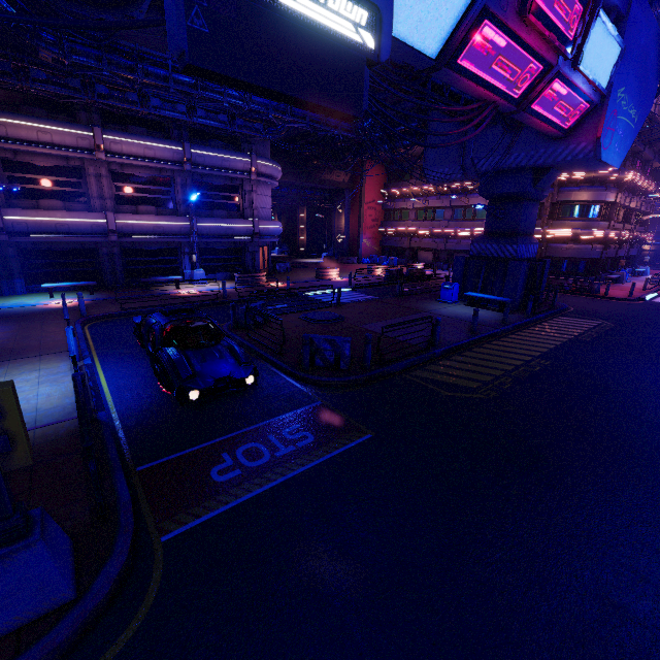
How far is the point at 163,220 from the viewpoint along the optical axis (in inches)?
872

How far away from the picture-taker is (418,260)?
41531 mm

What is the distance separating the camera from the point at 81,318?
14.6 m

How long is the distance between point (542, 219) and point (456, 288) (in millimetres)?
16726

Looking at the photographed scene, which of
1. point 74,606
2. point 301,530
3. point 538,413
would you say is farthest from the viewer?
point 538,413

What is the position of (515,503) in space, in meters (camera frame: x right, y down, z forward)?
(3.01, 2.83, 5.37)

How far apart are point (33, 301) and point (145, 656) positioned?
20285mm

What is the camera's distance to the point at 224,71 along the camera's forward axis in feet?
11.8

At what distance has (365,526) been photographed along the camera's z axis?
488cm

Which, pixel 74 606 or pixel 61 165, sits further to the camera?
pixel 61 165

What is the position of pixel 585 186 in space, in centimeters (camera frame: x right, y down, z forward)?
(2141, -1207, 2769)

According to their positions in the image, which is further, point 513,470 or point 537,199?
point 537,199

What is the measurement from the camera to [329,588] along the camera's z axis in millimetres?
4023

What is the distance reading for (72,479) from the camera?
5.38m

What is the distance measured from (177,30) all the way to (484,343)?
43.0 feet

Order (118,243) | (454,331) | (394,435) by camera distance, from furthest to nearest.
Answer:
(118,243)
(454,331)
(394,435)

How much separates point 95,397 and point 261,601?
6514 millimetres

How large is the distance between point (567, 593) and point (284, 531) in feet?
12.0

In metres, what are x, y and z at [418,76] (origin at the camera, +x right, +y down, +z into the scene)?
(3.56, -10.22, 13.32)

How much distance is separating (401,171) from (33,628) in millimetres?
46106

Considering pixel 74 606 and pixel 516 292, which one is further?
pixel 516 292

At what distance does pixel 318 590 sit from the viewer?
157 inches

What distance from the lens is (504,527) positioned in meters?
4.93
